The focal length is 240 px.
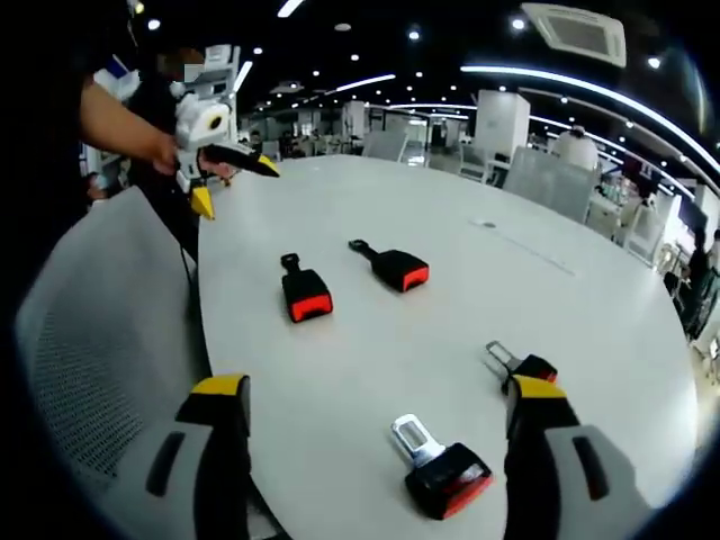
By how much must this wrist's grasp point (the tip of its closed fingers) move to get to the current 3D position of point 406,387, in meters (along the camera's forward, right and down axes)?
(0.067, 0.030, 0.036)

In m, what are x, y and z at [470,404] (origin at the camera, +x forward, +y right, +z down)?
(0.175, 0.091, 0.113)

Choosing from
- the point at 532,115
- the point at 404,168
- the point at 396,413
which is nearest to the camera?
the point at 396,413

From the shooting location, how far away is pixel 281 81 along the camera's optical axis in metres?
4.16

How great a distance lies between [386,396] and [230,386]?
0.14 meters

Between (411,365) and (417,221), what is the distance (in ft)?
1.24

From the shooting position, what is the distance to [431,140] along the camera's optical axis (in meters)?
5.39

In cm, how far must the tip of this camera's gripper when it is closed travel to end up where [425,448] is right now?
7.5

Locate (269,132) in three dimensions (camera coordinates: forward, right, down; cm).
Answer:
(515.6, -263.6, -388.7)

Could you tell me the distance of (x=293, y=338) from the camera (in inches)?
9.22

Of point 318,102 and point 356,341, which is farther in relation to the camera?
point 318,102

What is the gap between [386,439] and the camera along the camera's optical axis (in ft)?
0.50

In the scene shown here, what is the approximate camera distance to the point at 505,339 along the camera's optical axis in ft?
0.78

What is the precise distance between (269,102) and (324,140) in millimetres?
2087

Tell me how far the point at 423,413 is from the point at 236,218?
0.58 meters

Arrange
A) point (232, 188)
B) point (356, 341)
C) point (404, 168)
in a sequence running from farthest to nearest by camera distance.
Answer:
point (404, 168)
point (232, 188)
point (356, 341)

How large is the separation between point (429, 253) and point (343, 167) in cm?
97.3

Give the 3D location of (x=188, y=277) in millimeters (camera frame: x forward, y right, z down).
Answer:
(316, -299, 1)

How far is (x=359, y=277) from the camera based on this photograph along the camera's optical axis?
33.0 centimetres

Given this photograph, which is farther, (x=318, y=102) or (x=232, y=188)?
(x=318, y=102)

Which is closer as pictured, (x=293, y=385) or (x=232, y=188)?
(x=293, y=385)

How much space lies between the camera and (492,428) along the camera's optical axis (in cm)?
15.3

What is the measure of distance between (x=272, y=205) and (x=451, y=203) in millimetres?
523

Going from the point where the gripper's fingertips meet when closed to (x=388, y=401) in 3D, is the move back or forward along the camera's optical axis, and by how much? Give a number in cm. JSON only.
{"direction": "forward", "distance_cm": 5.6}

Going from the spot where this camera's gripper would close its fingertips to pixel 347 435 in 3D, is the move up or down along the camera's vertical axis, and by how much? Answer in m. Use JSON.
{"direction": "down", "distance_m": 0.061}

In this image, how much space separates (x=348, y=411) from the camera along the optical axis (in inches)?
6.79

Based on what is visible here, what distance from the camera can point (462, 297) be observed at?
29.9 cm
